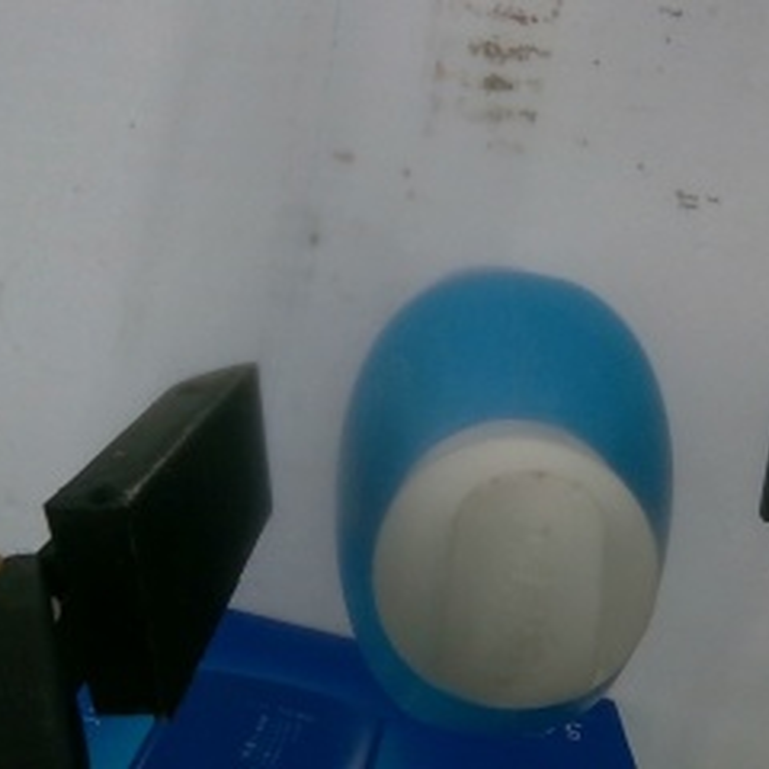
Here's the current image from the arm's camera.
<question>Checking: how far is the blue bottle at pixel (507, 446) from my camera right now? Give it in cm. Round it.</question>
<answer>around 8 cm</answer>
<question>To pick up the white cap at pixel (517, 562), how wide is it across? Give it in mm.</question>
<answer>around 33 mm</answer>
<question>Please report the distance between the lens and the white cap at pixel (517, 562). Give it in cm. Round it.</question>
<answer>around 8 cm</answer>
